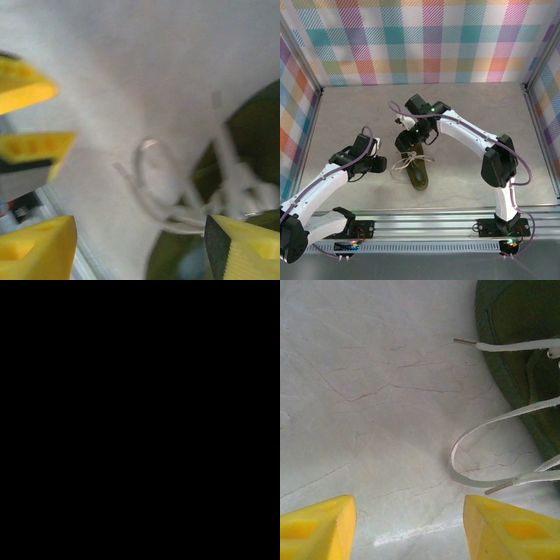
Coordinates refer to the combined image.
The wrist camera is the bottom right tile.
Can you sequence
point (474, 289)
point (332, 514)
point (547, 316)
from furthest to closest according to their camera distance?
point (474, 289), point (547, 316), point (332, 514)

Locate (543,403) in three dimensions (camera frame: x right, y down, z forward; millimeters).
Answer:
(85, -11, 162)

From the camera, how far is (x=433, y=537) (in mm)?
188

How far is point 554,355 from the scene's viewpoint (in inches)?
6.39

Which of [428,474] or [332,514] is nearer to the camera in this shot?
[332,514]

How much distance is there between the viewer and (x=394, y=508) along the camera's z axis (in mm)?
184

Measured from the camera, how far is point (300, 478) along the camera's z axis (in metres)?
0.17

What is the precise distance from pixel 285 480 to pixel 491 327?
0.19 meters

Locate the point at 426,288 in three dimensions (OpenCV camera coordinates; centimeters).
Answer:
(0.6, -11.2, 19.5)

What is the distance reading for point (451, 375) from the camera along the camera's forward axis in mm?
196

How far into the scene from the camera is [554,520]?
0.234ft

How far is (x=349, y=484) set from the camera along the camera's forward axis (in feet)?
0.59

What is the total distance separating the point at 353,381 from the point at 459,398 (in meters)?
0.09

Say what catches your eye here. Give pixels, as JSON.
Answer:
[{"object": "cream laces", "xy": [454, 457]}]

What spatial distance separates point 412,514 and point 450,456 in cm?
5.8

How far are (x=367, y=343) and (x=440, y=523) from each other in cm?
16.1

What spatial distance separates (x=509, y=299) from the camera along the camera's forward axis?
168 mm
